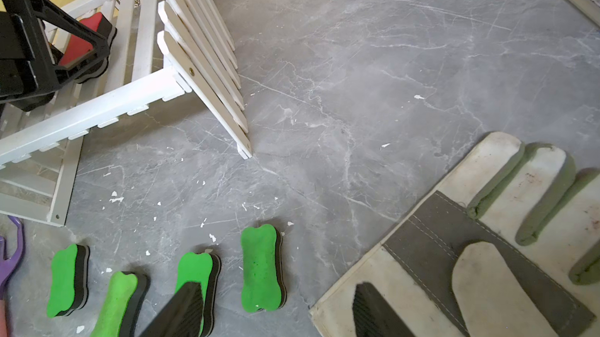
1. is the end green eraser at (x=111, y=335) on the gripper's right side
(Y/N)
N.
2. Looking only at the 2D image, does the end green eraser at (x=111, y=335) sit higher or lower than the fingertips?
Lower.
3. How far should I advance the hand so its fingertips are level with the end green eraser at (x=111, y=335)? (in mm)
90 mm.
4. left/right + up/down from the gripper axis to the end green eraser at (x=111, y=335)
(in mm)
162 mm left, 183 mm down.
